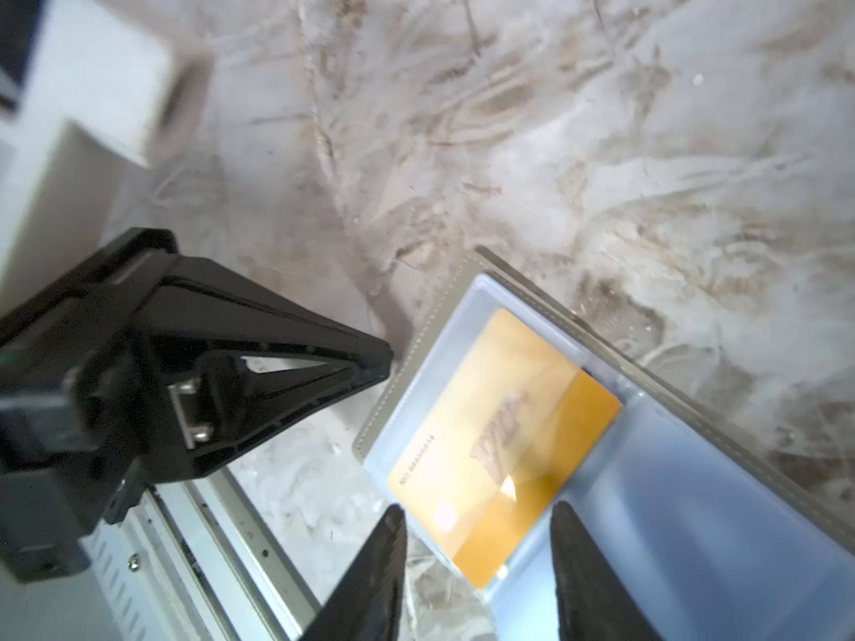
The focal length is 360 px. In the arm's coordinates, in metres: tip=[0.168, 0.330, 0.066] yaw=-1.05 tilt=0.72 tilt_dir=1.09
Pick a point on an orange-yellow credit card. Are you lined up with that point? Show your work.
Orange-yellow credit card: at (520, 415)
Going straight down, the gripper lands at: (519, 483)
Error right in the image ≈ 0.001 m
Error up in the image ≈ 0.022 m
Image right, in the arm's axes = (cos(yaw), sin(yaw)) = (cos(-1.05), sin(-1.05)) = (0.498, -0.867)
Image up, in the arm's axes = (-sin(yaw), cos(yaw)) = (0.867, 0.498)
Move = error right × image right + error up × image up = 0.001 × (0.498, -0.867) + 0.022 × (0.867, 0.498) = (0.020, 0.010) m
New position = tip + move = (0.168, 0.330) + (0.020, 0.010) = (0.188, 0.340) m
Distance to move = √(0.020² + 0.010²) = 0.022 m
Lined up (within 0.02 m)? 0.022 ≥ 0.02, so no
